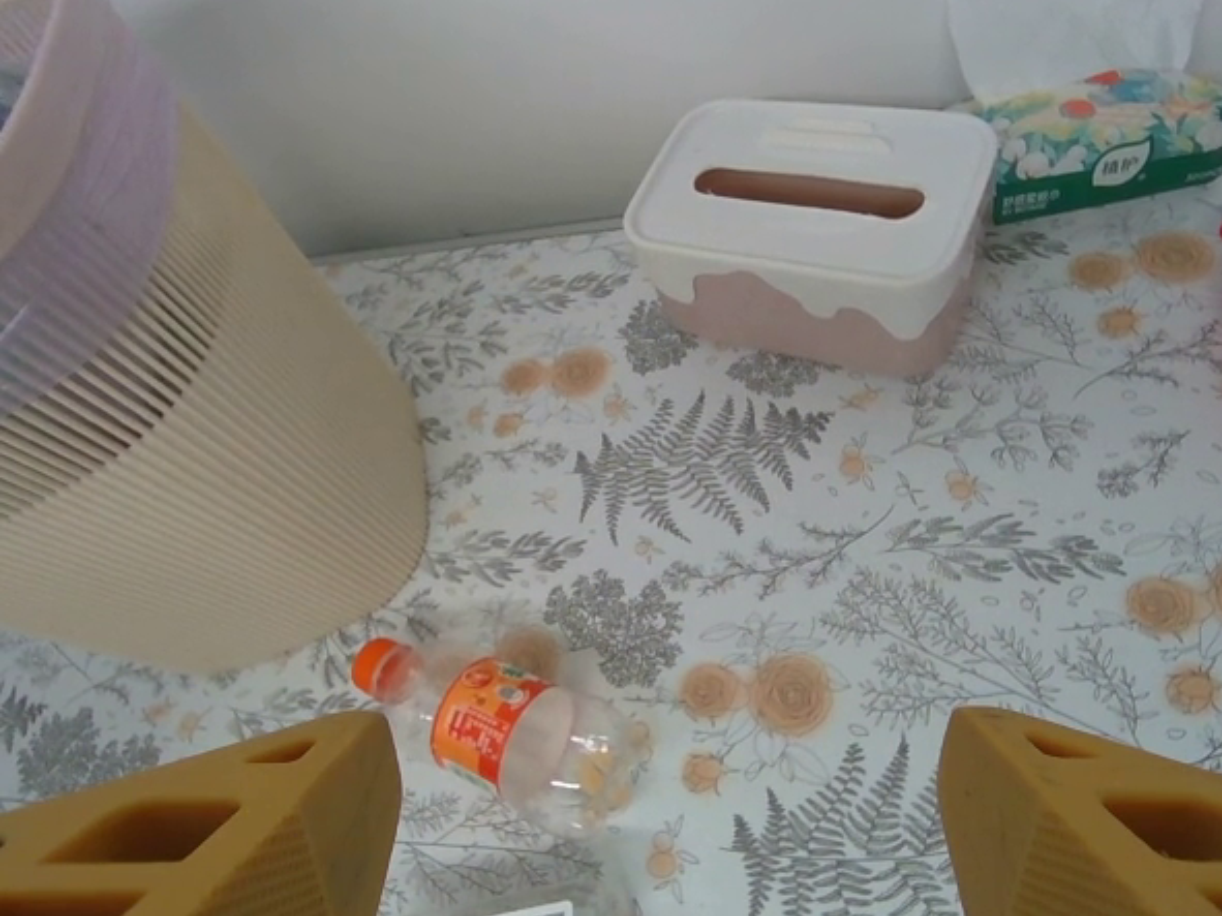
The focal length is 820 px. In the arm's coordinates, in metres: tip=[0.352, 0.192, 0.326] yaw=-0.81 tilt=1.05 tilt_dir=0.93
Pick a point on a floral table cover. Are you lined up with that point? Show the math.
Floral table cover: at (797, 559)
Going straight down, the gripper lands at: (878, 909)
Gap right in the image ≈ -0.019 m
Gap up in the image ≈ 0.164 m
Image right, in the arm's axes = (cos(yaw), sin(yaw)) = (cos(-0.81), sin(-0.81)) = (0.689, -0.724)
Image up, in the arm's axes = (-sin(yaw), cos(yaw)) = (0.724, 0.689)
Move = gap right × image right + gap up × image up = -0.019 × (0.689, -0.724) + 0.164 × (0.724, 0.689) = (0.106, 0.127) m
Goal = tip + move = (0.352, 0.192) + (0.106, 0.127) = (0.458, 0.319) m
Length of the move = √(0.106² + 0.127²) = 0.165 m
Lined up (within 0.02 m)? 0.165 ≥ 0.02, so no
